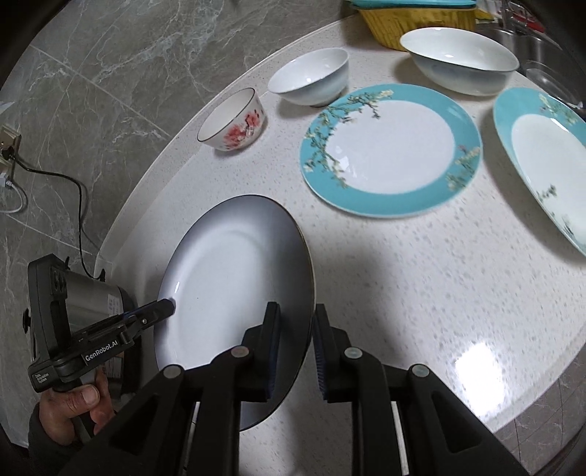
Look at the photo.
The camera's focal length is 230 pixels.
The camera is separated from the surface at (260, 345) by 84 millimeters.
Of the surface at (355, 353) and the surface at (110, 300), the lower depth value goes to the surface at (355, 353).
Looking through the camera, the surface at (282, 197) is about 238 millimeters away.
